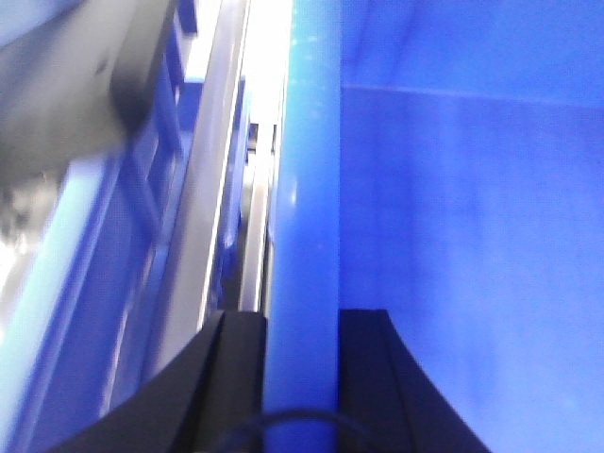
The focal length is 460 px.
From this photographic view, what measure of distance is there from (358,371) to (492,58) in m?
0.263

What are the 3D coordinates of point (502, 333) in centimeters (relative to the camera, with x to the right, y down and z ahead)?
(11.9, 7.2, 26.4)

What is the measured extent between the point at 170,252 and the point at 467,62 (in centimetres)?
25.0

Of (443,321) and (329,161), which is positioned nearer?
(329,161)

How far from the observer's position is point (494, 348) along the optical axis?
26.1 cm

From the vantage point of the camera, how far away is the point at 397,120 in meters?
0.316

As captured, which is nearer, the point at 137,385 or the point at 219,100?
the point at 137,385

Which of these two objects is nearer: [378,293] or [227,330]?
[227,330]

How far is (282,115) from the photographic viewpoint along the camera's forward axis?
0.392 feet

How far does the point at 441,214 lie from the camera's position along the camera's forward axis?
0.292 m

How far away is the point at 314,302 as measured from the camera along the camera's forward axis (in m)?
0.091

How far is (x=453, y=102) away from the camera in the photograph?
0.322 metres

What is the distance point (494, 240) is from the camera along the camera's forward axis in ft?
0.938

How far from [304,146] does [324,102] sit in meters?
0.015

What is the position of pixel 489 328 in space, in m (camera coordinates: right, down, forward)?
(0.112, 0.070, 0.265)

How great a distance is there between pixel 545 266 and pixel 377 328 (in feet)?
0.752

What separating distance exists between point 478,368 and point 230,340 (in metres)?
0.207

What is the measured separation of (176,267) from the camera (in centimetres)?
35.1

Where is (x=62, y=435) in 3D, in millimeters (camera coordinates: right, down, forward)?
(-94, 95, 193)

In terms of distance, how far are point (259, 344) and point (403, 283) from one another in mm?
195

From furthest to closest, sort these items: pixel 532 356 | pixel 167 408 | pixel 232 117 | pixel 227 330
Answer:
pixel 232 117, pixel 532 356, pixel 227 330, pixel 167 408

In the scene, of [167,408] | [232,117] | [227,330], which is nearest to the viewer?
[167,408]

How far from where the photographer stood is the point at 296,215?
101mm
